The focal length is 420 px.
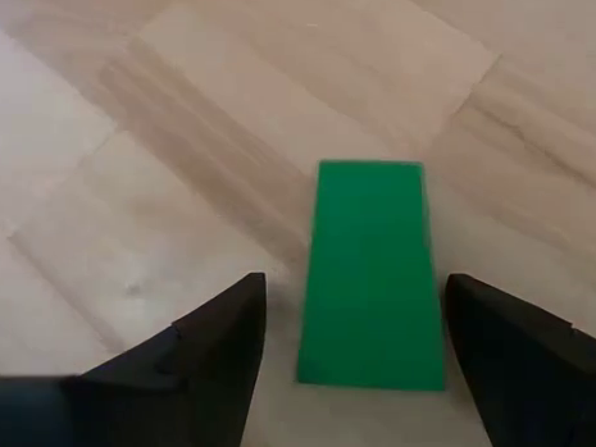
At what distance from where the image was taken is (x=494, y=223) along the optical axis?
109 millimetres

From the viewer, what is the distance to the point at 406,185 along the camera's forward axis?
0.357ft

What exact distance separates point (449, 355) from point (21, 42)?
0.549 ft

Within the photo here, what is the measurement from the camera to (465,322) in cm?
9.5

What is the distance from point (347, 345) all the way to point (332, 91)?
0.075 metres

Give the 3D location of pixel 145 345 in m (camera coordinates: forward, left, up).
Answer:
(0.068, 0.025, -0.020)

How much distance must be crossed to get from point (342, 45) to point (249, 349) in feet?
0.318

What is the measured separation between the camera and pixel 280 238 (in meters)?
0.114

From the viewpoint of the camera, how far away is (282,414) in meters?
0.102

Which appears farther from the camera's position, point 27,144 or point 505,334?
point 27,144

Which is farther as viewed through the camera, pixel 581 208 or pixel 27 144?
pixel 27 144

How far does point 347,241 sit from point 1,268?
0.098m

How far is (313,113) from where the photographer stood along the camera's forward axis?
0.124 metres

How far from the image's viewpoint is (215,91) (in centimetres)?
13.0

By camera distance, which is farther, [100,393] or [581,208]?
[581,208]

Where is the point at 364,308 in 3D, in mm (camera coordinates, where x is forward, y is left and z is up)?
(95, -15, -19)

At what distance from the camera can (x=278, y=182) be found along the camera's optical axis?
119mm

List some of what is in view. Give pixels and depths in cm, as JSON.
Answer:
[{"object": "long green block", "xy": [369, 247], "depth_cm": 10.1}]
